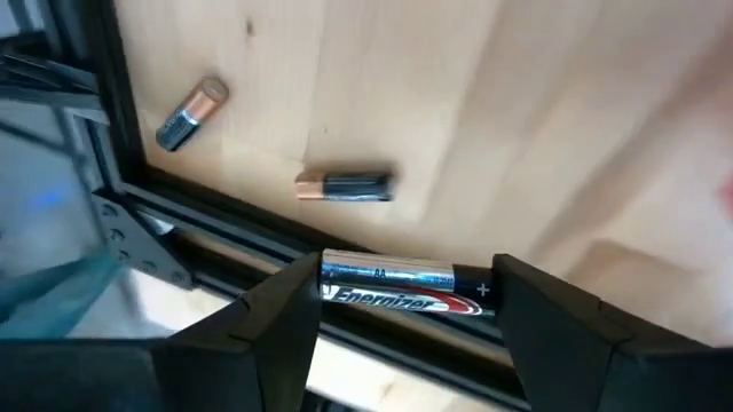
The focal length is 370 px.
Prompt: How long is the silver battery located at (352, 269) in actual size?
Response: approximately 35 mm

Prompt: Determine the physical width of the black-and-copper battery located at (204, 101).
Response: approximately 12 mm

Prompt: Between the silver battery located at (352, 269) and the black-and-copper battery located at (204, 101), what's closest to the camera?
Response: the silver battery

